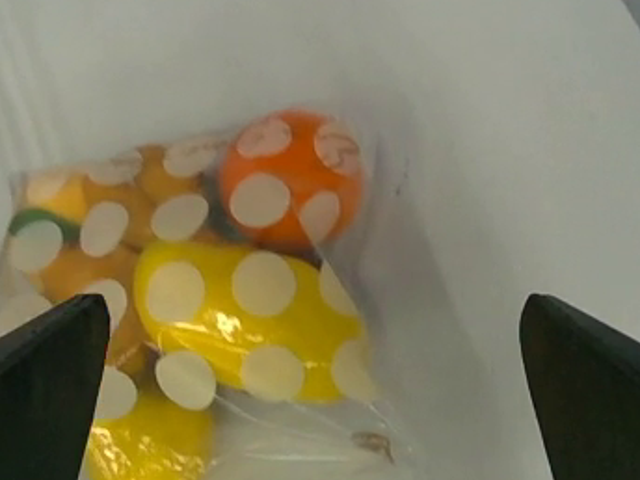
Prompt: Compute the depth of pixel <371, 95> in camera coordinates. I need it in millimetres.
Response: The depth is 476 millimetres.

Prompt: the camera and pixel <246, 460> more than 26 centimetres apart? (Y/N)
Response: Y

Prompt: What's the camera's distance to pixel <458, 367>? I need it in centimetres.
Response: It's roughly 42.7 centimetres from the lens.

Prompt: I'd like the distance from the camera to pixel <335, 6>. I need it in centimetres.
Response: About 49.6 centimetres from the camera.

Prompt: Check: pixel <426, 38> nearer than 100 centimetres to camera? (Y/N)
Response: Y

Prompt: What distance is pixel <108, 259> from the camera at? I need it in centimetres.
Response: That's 35.5 centimetres.

